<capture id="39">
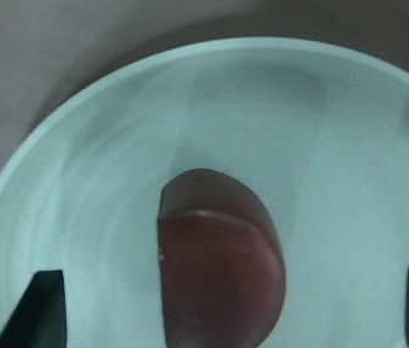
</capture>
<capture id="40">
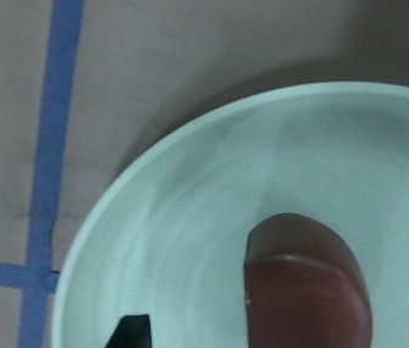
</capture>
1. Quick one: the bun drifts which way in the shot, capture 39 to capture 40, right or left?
right
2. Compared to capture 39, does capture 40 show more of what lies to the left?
yes
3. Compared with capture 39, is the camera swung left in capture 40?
yes
